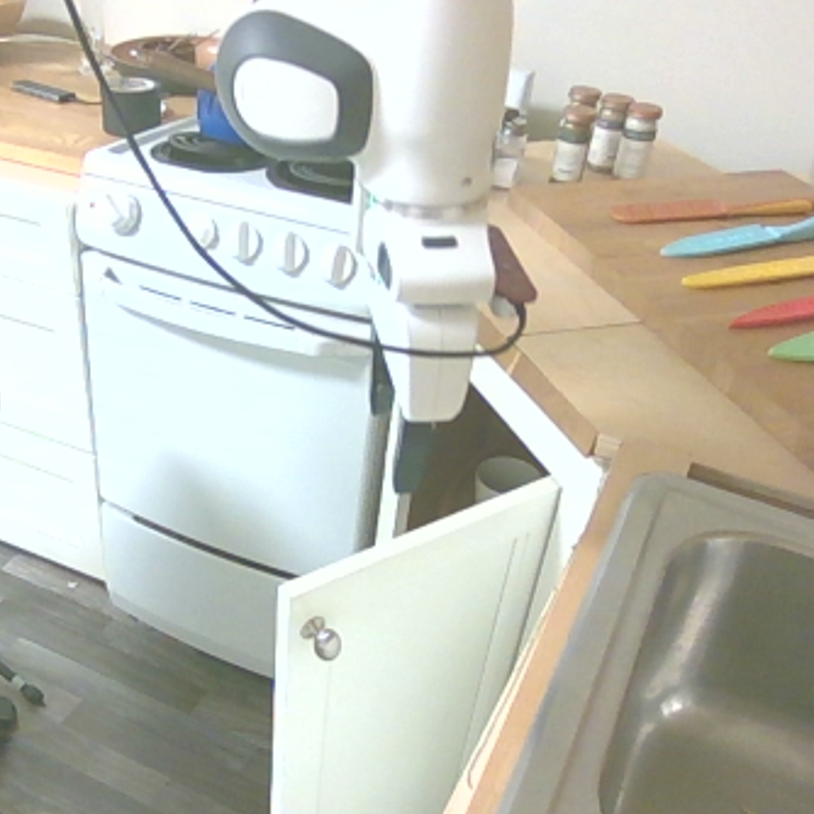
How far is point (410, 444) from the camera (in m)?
0.689
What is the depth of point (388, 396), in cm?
77.7
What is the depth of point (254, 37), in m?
0.559
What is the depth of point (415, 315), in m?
0.586
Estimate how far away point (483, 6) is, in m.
0.516
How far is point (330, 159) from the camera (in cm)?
58.6
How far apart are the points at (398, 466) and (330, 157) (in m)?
0.230
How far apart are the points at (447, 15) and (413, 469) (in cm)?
30.8
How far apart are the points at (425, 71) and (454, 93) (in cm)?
2.1
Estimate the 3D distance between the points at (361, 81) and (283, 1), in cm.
7.2
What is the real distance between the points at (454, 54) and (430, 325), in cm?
15.0
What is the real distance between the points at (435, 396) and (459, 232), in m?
0.101
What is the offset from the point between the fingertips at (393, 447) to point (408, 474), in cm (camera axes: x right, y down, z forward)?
0.6, 2.3, -4.6
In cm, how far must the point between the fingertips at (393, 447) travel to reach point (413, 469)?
5.4
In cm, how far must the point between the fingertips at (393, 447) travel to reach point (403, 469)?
5.4
